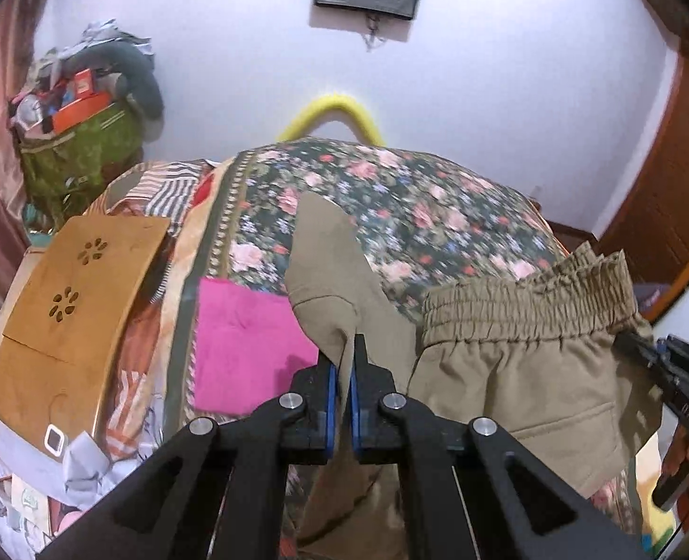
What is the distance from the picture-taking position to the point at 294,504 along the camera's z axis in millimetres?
211

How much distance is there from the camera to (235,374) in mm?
322

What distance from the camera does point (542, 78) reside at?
37.05 inches

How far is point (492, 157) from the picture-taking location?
1.337 m

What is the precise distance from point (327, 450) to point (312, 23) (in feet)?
4.392

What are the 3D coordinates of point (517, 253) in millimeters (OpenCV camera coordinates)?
(347, -51, 507)

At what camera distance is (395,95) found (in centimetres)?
110.4

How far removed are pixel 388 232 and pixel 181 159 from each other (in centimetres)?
130.2

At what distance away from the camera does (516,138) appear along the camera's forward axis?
1.235 meters

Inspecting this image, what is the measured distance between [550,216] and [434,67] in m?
1.349

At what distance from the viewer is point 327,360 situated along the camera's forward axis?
10.1cm

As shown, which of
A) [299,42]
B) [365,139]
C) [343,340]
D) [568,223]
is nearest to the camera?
[343,340]

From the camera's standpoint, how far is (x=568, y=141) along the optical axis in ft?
3.921

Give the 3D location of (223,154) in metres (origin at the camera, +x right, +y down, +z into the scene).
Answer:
(-0.611, -0.629, 1.276)

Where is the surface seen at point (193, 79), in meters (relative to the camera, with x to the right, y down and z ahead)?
(-0.693, -0.909, 0.957)

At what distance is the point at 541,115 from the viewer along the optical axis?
1108 mm

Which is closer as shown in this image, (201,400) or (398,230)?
(201,400)

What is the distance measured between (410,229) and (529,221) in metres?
0.280

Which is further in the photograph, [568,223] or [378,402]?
[568,223]

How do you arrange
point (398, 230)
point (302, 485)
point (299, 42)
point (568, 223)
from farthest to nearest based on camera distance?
point (568, 223) > point (299, 42) > point (398, 230) > point (302, 485)

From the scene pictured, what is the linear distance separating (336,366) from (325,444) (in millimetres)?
35

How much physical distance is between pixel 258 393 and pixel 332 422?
0.280 meters

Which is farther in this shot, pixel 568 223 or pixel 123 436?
pixel 568 223
